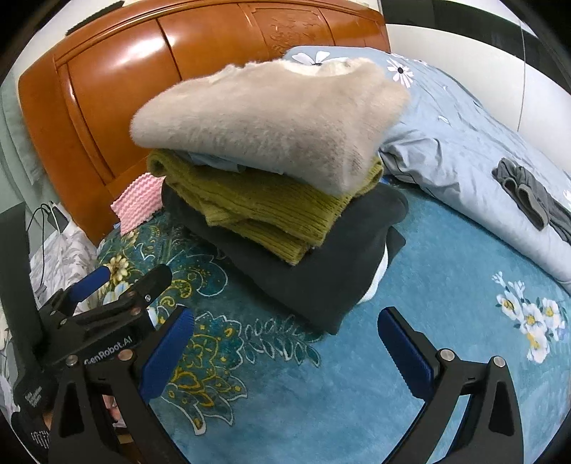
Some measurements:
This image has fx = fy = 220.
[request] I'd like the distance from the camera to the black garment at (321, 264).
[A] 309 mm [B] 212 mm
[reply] [B] 212 mm
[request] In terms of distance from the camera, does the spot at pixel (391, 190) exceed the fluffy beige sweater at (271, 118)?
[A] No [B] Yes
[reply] [B] Yes
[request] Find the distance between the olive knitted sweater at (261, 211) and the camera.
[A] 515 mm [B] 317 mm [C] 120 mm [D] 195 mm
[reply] [D] 195 mm
